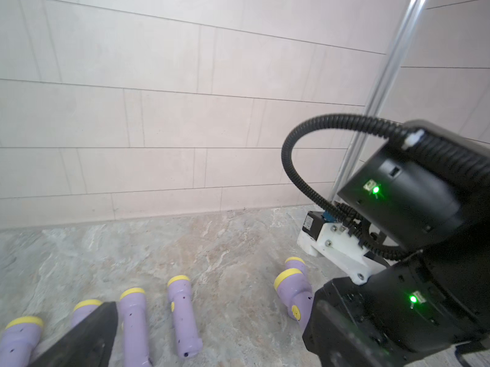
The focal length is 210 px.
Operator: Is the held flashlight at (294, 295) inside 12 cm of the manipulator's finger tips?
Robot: no
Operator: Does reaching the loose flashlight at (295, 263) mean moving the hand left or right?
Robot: right
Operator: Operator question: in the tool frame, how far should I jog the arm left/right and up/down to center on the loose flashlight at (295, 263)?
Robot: 16.3 cm right / 21.9 cm down
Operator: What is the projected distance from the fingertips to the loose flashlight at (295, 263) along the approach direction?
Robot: 24.6 cm
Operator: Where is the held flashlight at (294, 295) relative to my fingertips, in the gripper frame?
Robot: 13.1 cm right / 20.5 cm down / 16.7 cm forward
